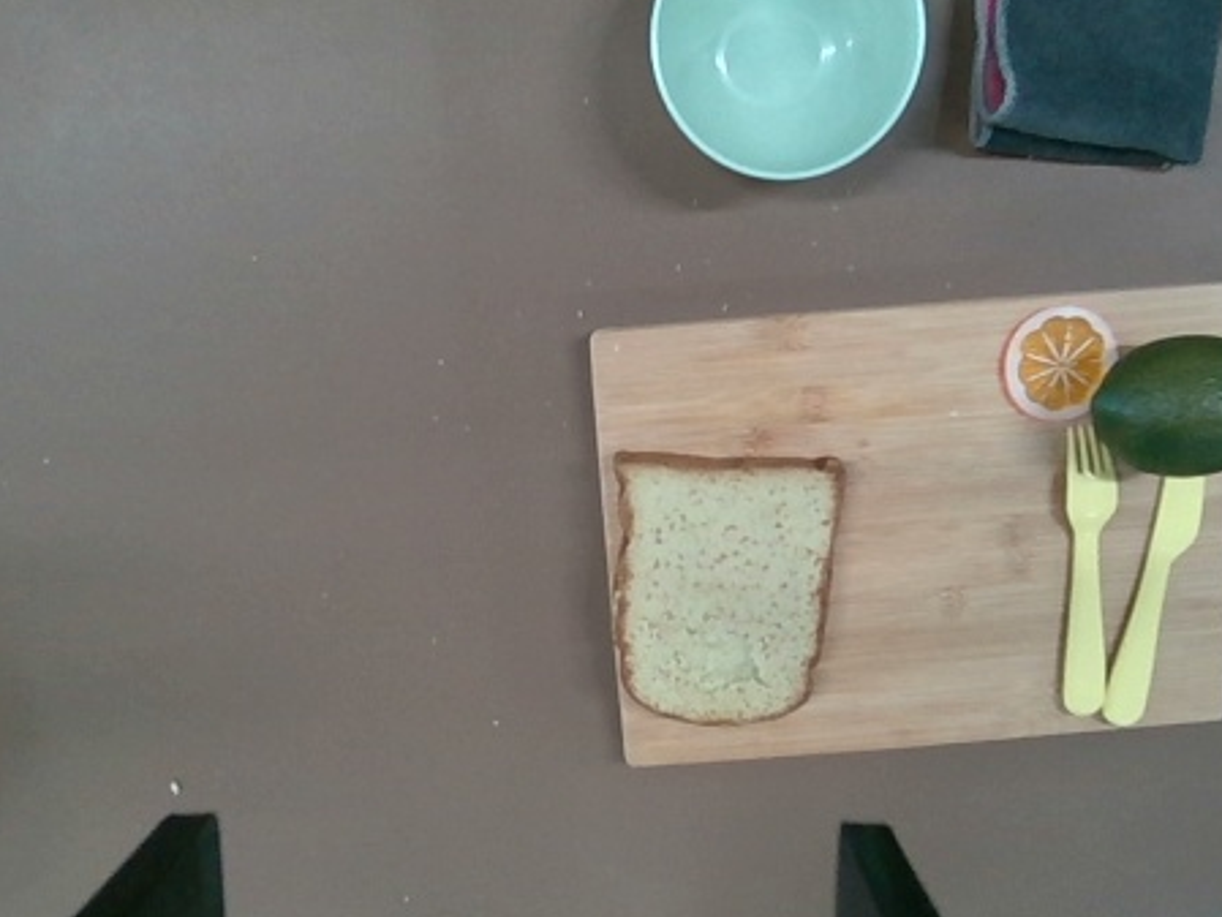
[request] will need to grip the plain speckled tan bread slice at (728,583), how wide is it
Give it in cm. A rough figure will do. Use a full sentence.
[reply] Measured across, the plain speckled tan bread slice at (728,583) comes to 11 centimetres.
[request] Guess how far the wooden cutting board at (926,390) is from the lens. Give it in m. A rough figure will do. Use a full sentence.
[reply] The z-distance from the camera to the wooden cutting board at (926,390) is 0.53 metres.
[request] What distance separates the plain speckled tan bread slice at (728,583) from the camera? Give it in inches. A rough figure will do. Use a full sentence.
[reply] The distance between the lens and the plain speckled tan bread slice at (728,583) is 22 inches.
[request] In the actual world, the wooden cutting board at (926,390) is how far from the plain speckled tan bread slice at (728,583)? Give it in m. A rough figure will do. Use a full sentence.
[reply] Measured point to point, the wooden cutting board at (926,390) and the plain speckled tan bread slice at (728,583) are 0.14 metres apart.
